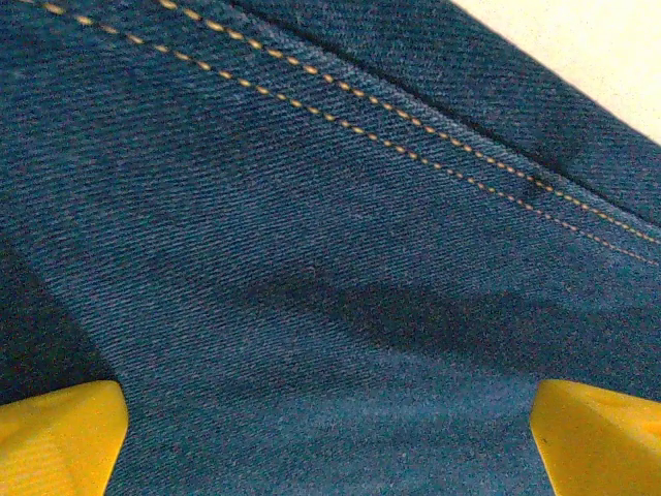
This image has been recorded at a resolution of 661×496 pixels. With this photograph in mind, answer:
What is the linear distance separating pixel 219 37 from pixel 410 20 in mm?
38

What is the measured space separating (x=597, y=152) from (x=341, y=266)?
7.6 centimetres

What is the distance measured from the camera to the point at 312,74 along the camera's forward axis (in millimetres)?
79

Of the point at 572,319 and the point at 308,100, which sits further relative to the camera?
the point at 572,319

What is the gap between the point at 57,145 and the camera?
0.071 meters

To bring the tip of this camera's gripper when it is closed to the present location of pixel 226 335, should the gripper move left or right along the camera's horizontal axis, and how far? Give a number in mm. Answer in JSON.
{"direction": "left", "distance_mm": 24}

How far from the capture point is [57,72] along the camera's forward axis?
0.067 meters

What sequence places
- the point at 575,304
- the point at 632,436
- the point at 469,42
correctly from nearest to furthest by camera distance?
the point at 632,436
the point at 469,42
the point at 575,304

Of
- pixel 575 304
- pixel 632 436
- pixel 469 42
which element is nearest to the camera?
pixel 632 436

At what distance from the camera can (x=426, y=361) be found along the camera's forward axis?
11.6 cm

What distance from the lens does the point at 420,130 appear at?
0.295 feet

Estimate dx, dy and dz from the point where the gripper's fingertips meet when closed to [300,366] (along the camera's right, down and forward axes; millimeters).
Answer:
(-7, -6, 10)

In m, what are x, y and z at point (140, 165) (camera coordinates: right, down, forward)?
(-0.034, -0.016, 0.076)

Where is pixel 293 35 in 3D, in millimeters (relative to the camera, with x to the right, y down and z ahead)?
(-6, -40, 75)

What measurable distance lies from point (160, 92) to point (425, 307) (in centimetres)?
8.0

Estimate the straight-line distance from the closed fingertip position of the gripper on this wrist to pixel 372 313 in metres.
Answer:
0.025

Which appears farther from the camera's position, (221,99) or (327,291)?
(327,291)

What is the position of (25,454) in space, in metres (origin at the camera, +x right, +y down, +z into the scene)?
(-0.047, 0.032, 0.064)

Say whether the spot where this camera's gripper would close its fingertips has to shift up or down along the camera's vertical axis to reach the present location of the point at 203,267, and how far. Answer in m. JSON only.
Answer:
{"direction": "up", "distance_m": 0.031}

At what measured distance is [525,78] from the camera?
0.093 meters

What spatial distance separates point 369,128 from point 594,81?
0.203 ft

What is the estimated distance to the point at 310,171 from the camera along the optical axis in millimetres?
85

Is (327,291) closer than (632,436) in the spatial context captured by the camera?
No

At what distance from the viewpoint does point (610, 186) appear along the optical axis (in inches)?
4.47

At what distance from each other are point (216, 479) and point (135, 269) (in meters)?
0.067

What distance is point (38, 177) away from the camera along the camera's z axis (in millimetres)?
72
